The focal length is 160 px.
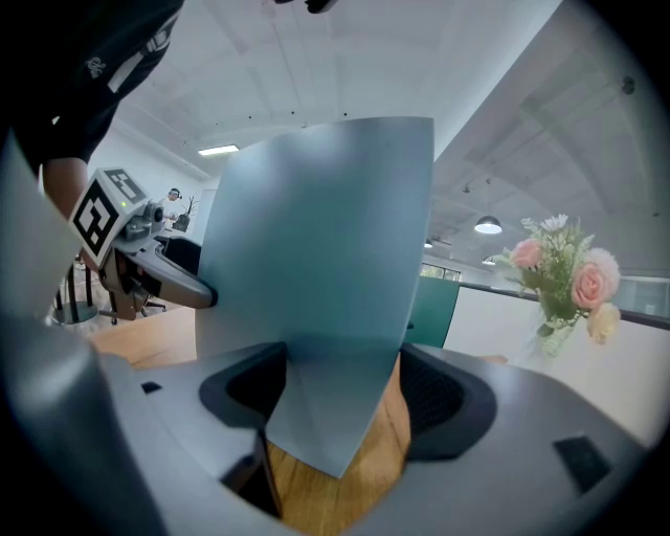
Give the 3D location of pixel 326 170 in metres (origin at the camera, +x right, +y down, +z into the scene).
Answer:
(-0.011, -0.064, 0.096)

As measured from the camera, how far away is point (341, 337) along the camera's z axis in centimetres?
8.5

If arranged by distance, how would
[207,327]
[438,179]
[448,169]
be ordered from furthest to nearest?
[438,179], [448,169], [207,327]

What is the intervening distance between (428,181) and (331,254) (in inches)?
2.79

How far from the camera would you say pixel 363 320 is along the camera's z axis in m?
0.082

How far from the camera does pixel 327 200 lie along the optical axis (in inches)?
3.71

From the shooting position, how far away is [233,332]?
10.8cm

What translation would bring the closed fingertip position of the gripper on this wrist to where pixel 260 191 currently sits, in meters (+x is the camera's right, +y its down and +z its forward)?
(-0.058, -0.112, 0.003)

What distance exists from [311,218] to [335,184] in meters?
0.026

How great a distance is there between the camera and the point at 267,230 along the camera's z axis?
0.105 m

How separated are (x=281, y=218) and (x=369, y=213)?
60mm

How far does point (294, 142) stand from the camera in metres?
0.105

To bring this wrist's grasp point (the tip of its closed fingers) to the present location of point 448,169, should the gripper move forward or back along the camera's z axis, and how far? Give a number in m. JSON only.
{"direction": "forward", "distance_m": 1.181}

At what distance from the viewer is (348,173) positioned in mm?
91

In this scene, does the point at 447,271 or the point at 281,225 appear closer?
the point at 281,225

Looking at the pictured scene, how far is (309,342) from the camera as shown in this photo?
91 millimetres

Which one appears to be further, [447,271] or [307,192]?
[447,271]

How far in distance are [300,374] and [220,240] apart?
129mm

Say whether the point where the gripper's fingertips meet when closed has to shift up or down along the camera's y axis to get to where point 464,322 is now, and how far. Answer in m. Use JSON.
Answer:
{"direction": "down", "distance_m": 0.218}

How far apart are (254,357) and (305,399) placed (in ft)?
0.194

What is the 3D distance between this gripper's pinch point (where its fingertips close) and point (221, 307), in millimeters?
98

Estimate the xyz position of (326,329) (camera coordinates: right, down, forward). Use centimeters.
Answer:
(-0.9, 3.7, 8.8)

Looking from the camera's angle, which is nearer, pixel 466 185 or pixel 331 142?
pixel 331 142

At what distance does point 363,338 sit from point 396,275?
38mm

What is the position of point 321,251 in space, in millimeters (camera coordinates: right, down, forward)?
(-12, -8, 93)

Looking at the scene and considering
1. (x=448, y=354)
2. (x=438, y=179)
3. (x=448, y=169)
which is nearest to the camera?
(x=448, y=354)

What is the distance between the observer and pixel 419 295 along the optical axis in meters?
1.162
